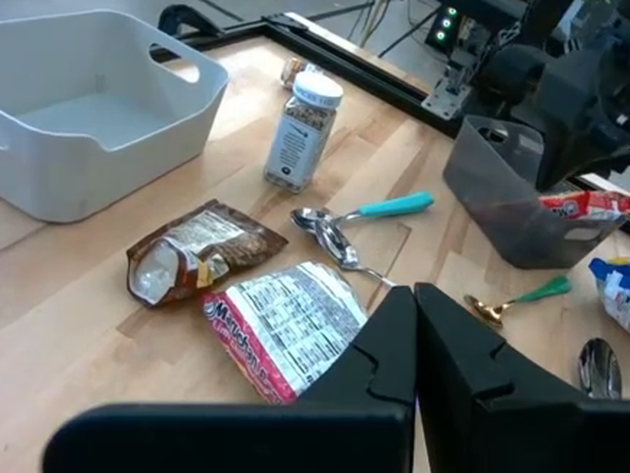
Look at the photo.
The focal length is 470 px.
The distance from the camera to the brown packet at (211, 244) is 13.7 inches.
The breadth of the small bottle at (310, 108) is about 1.7 inches.
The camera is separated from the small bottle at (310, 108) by 16.1 inches.
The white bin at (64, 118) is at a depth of 16.2 inches.
